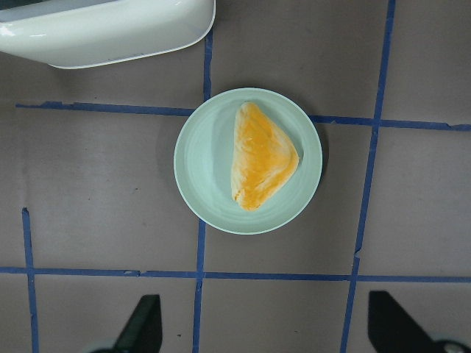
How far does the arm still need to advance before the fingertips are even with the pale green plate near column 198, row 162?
12.3 inches or so.
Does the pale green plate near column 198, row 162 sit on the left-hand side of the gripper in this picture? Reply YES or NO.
YES
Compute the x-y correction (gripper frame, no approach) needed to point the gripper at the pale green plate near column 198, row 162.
Move the gripper 2.6 inches to the left and 1.7 inches up.
